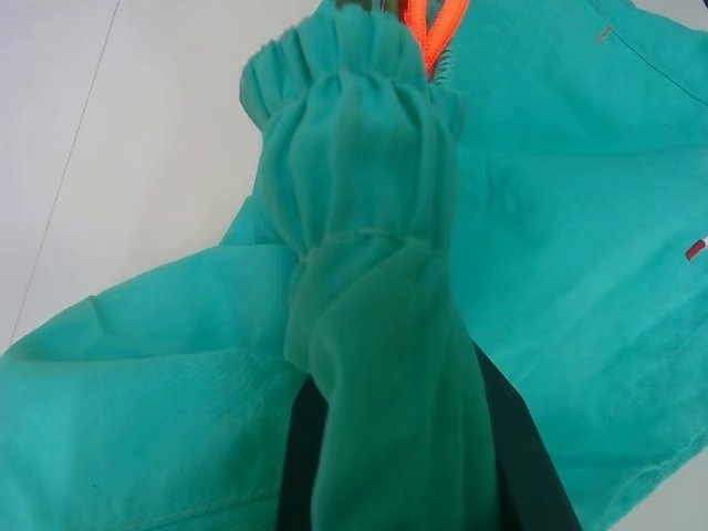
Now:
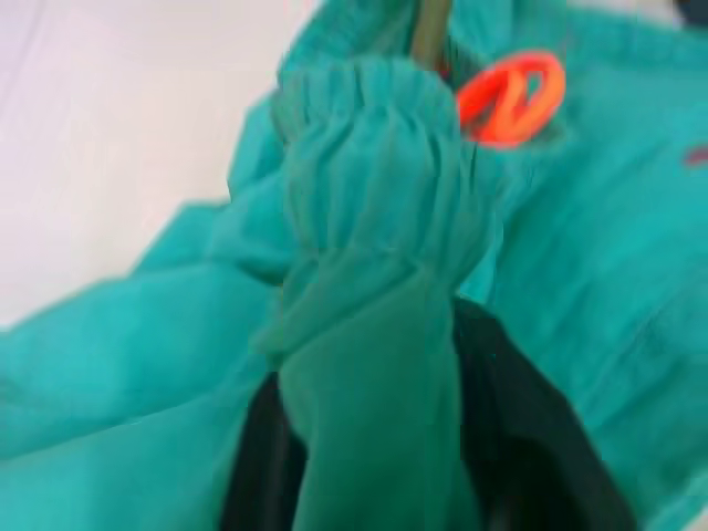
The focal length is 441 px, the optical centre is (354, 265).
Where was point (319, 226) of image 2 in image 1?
moved
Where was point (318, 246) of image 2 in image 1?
moved
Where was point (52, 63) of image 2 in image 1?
[131, 39]
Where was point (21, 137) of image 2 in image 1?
[109, 105]
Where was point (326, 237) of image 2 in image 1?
moved
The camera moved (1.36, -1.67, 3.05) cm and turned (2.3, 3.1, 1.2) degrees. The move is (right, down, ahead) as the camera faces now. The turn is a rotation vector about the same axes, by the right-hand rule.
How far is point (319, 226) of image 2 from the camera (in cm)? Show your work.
Match in image 1: it moved, so can't triangulate
Depth by eye ≈ 7.7 cm
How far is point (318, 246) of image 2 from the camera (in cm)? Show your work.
Match in image 1: it moved, so can't triangulate
Depth by eye ≈ 7.5 cm
